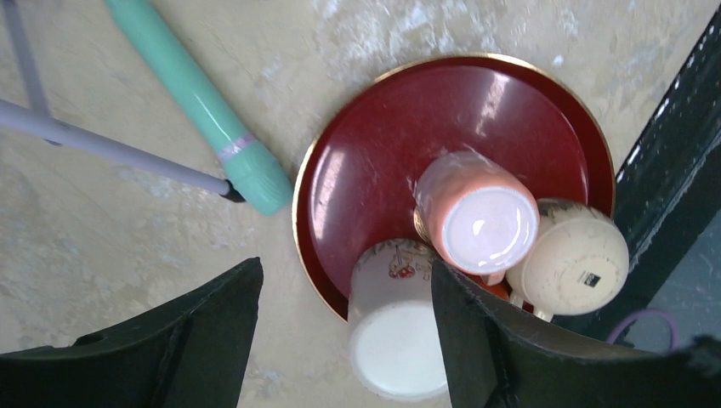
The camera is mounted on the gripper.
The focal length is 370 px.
- camera to the upside-down white mug near (x=395, y=340) distance pls
- The camera is 27.7 centimetres from the upside-down white mug near (x=395, y=340).
- What's the camera's distance to the red plate near (x=374, y=153)?
- 34.2 centimetres, roughly.
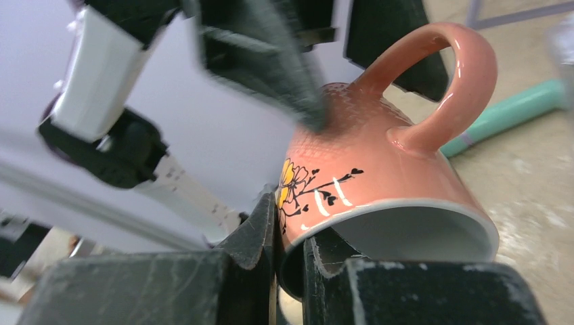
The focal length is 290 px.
- camera to the pink mug near (x=379, y=162) distance pls
- The camera is 9.8 centimetres from the pink mug near (x=379, y=162).
- What's the camera's distance to the spot at (x=524, y=250)?
- 28.8 centimetres, roughly.
